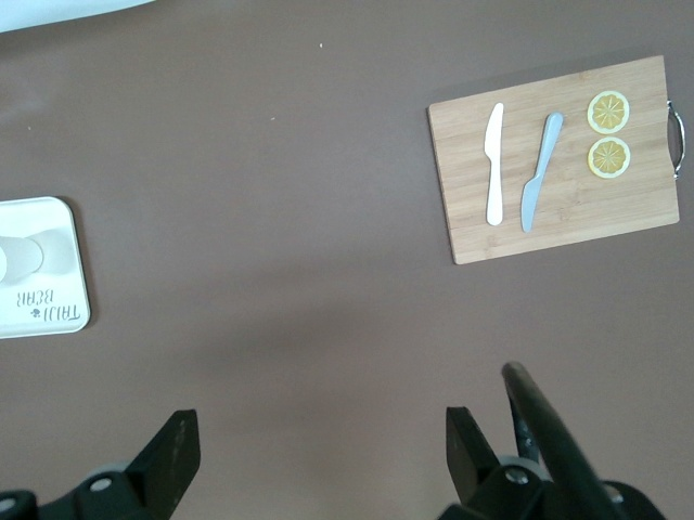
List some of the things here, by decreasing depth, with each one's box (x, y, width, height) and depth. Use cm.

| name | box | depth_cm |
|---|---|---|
| white tray | [0, 197, 90, 142] | 67.9 |
| white cup | [0, 236, 43, 47] | 65.8 |
| wooden cutting board | [428, 56, 251, 208] | 60.9 |
| white knife | [485, 103, 19, 122] | 59.9 |
| lemon slice | [588, 136, 43, 43] | 59.8 |
| light blue knife | [522, 112, 42, 121] | 59.1 |
| lemon slice | [588, 91, 42, 43] | 59.1 |

